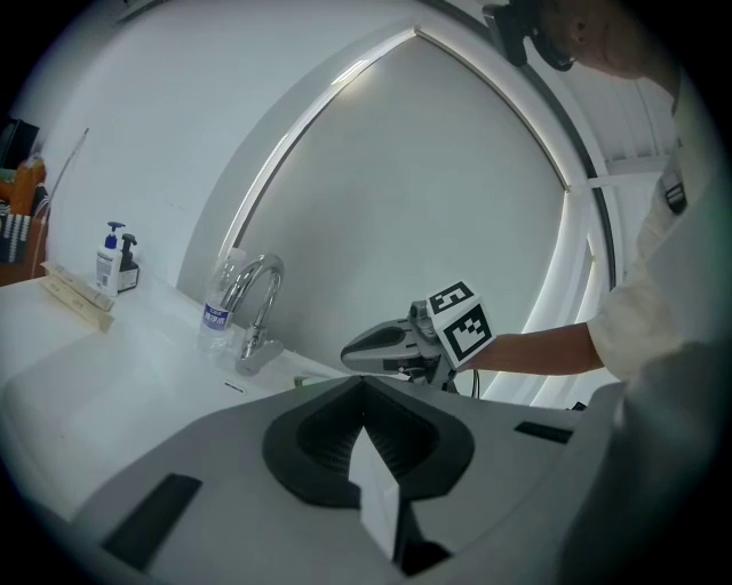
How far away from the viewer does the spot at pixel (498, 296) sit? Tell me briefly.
From the lens, the spot at pixel (498, 296) is about 29.8 inches away.
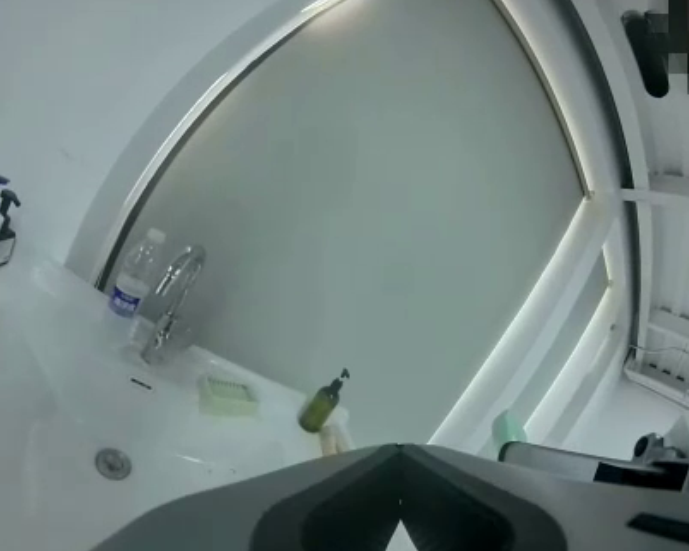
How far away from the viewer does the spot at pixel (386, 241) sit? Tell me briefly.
From the lens, the spot at pixel (386, 241) is about 34.4 inches away.
